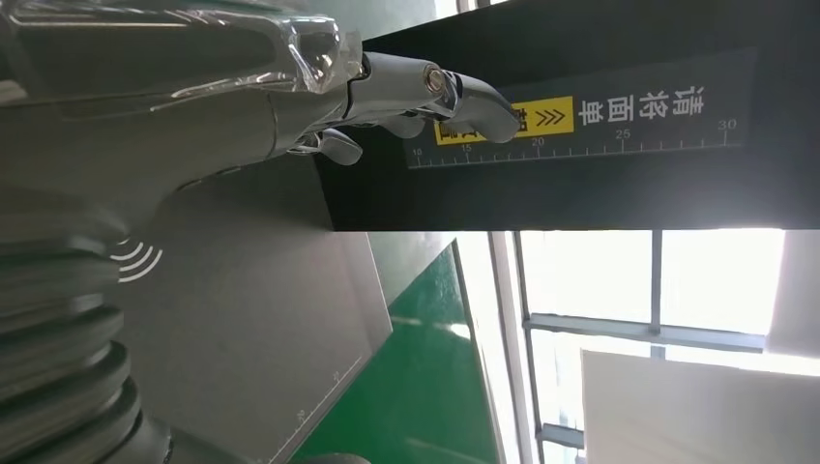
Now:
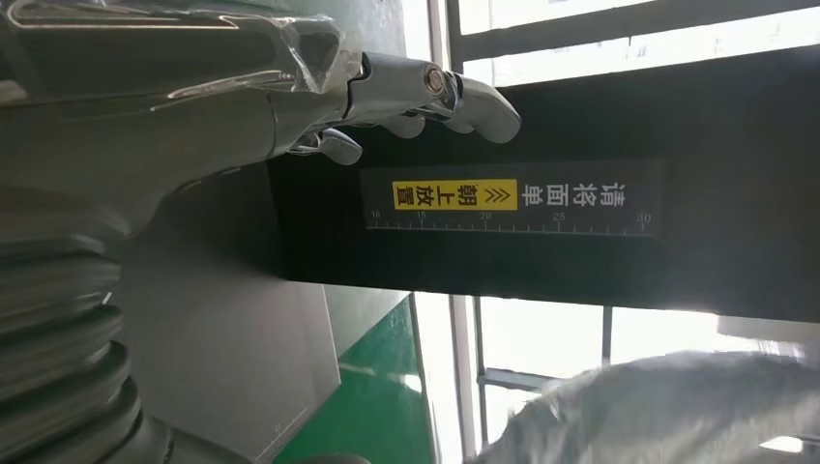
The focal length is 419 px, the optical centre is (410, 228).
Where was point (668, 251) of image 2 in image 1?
[756, 161]
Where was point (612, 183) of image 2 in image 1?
[688, 87]
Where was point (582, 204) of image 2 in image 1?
[650, 116]
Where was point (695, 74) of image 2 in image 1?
out of view
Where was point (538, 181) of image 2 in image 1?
[596, 95]
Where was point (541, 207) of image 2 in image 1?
[602, 125]
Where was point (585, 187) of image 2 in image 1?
[654, 96]
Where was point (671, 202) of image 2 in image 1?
[762, 102]
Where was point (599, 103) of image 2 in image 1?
out of view
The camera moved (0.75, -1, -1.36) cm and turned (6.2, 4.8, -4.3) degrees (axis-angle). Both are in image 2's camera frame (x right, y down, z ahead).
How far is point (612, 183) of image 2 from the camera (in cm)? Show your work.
Match in image 1: (688, 87)
Lens distortion: small
Corrected for the turn = (688, 87) rotated by (-6.2, -4.8, 4.3) degrees = (641, 160)
Disparity in x = 641 − 612 = 29 px
Pixels from centre = 641 − 410 = 231 px
Depth = (focal length × move right − pixels from centre × move ahead) / disparity = (419 × 0.75 − 231 × (-1.36)) / 29 = (314.25 − (-314.16)) / 29 = 628.41 / 29 = 21.7 cm
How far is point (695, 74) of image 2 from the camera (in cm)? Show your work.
Match in image 1: out of view, so can't triangulate
Depth by eye ≈ 18.7 cm
